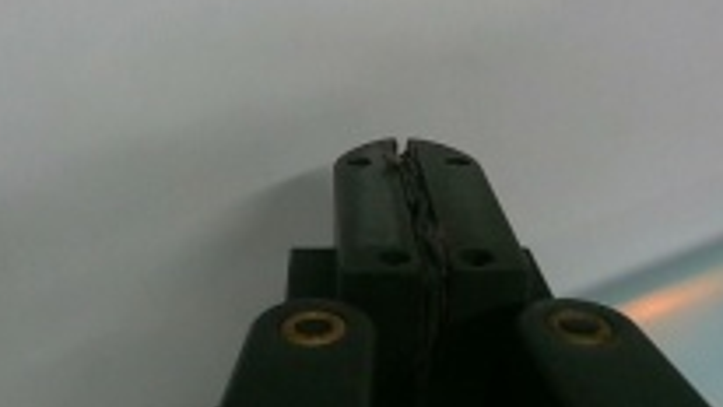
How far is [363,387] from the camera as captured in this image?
6.2 cm

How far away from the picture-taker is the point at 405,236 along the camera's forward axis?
0.081m

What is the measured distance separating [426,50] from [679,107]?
0.137ft

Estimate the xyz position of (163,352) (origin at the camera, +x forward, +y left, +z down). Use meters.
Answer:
(0.104, 0.027, 0.020)

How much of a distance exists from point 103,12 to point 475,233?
8.1 cm

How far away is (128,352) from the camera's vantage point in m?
0.104

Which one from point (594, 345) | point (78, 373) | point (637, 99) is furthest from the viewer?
point (637, 99)

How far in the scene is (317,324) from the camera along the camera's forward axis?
72 mm

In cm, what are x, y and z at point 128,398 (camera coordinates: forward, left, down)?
(10.1, 3.1, 2.6)

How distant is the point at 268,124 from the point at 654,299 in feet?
0.202

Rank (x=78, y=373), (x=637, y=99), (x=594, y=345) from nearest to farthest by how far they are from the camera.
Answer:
(x=594, y=345), (x=78, y=373), (x=637, y=99)

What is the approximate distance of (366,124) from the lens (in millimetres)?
121

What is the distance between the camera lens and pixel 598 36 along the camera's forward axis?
13.0 cm

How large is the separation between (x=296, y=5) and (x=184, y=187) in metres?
0.038

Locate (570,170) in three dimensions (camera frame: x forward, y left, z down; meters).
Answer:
(0.119, -0.032, -0.005)

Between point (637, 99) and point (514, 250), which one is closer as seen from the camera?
point (514, 250)

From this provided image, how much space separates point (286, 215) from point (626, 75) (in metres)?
0.061

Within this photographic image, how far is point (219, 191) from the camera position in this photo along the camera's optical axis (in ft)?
0.376

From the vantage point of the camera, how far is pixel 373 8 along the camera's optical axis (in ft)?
0.427

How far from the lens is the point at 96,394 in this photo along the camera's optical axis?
0.332 ft

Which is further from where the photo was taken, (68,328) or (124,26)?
(124,26)

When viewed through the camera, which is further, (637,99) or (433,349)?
(637,99)

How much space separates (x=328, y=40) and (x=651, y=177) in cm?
5.6
